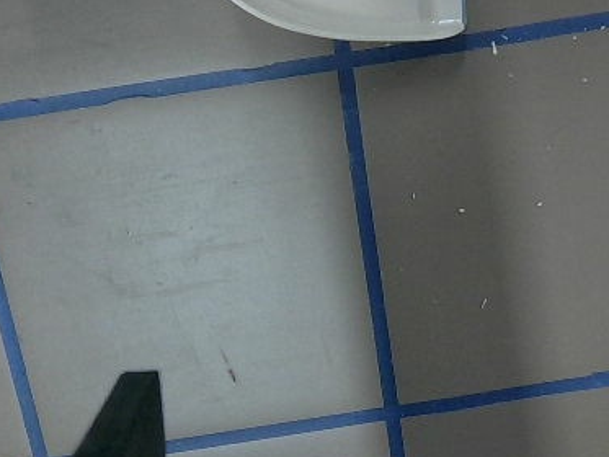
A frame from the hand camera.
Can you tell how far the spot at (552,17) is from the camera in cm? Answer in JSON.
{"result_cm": 45.2}

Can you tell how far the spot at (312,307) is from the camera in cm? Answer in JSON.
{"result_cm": 50.2}

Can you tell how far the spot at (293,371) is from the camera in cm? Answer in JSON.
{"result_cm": 51.4}

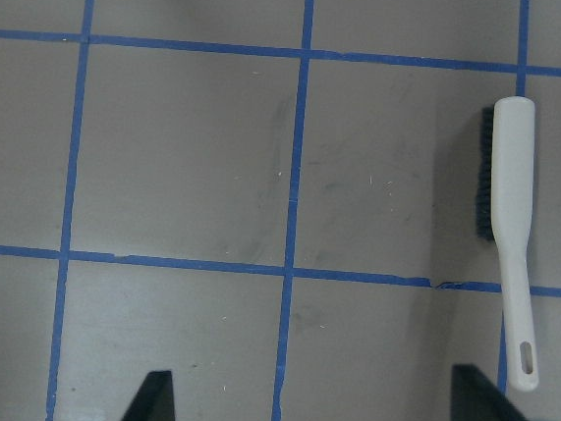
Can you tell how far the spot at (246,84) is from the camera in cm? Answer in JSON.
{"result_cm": 49.5}

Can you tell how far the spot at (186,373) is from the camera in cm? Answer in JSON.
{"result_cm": 48.7}

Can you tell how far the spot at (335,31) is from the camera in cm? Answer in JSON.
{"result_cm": 49.7}

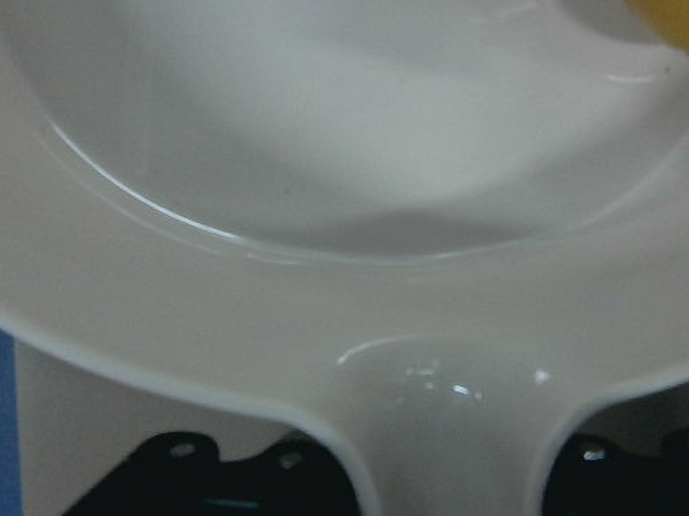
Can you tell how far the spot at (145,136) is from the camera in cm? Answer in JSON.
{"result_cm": 14.7}

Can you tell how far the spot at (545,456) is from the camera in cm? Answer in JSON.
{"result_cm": 10.3}

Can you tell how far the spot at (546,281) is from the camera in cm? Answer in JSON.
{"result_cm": 14.1}

